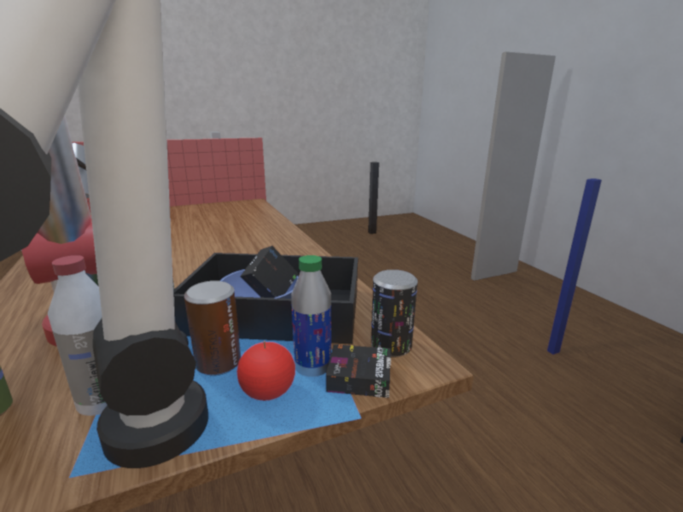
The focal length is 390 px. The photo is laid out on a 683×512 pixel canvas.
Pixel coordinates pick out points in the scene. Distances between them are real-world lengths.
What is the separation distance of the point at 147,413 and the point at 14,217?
273 millimetres

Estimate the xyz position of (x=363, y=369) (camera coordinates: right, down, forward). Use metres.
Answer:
(0.029, 0.153, 0.523)

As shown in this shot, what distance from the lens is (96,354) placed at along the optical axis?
0.394 m

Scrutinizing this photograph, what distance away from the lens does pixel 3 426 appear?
0.464 m

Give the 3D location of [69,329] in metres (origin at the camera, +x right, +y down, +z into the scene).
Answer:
(-0.307, 0.083, 0.437)

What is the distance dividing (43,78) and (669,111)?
9.232 ft

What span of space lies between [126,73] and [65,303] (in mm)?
270

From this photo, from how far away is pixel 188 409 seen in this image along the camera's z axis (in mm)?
443

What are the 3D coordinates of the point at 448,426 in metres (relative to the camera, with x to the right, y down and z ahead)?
(0.426, 0.677, 1.540)

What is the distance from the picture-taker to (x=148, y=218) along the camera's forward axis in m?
0.355

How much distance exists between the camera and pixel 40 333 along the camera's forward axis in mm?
654

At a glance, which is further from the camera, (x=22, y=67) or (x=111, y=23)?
(x=111, y=23)

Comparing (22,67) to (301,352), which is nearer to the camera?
(22,67)

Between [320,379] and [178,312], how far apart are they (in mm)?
264

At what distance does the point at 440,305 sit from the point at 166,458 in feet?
7.306

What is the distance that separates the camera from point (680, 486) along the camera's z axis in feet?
4.260

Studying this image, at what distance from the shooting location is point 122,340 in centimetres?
37.7

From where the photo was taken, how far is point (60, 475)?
402 millimetres

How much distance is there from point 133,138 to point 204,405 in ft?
0.992

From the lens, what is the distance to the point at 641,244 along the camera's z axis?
233.5 cm

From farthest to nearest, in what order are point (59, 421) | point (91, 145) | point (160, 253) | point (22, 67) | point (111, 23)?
point (59, 421) → point (160, 253) → point (91, 145) → point (111, 23) → point (22, 67)

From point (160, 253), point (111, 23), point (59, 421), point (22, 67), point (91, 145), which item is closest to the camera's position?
point (22, 67)
